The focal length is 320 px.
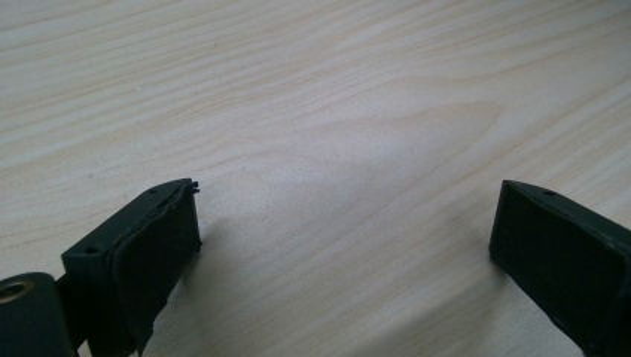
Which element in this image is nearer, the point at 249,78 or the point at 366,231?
the point at 366,231

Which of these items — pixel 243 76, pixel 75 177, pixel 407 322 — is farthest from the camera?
pixel 243 76

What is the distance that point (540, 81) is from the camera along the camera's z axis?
0.13m

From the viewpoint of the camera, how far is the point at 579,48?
0.14m

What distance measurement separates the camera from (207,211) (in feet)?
0.34

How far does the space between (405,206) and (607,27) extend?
0.13 metres

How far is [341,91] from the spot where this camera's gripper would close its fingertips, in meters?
0.04

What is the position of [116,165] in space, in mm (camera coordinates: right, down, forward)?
(-68, -4, 111)

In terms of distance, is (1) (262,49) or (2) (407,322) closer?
(2) (407,322)

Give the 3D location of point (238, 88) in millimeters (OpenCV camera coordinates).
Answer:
(-29, -35, 126)

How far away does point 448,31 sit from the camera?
0.14 meters

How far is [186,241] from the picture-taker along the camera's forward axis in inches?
3.20

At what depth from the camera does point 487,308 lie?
9.0 centimetres

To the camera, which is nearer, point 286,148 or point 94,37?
point 286,148

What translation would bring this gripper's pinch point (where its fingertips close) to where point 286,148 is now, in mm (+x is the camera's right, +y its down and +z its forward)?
(-20, -17, 2)

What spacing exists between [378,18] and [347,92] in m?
0.05

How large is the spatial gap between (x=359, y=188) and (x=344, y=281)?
0.03 meters

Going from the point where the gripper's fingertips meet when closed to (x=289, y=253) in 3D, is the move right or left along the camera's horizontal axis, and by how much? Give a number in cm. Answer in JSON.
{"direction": "left", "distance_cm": 1.8}

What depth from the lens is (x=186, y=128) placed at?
4.64 inches

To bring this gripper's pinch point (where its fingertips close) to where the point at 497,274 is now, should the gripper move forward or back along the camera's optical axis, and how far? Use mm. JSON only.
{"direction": "back", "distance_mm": 18}

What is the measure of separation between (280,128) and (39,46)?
114 millimetres

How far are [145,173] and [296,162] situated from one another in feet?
0.17

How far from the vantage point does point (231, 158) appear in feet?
0.37

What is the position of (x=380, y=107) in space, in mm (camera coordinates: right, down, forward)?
(25, -27, 122)

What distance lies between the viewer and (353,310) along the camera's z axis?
0.09 m

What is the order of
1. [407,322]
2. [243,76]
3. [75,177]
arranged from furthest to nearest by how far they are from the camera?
[243,76] → [75,177] → [407,322]

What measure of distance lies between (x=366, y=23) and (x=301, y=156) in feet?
0.25
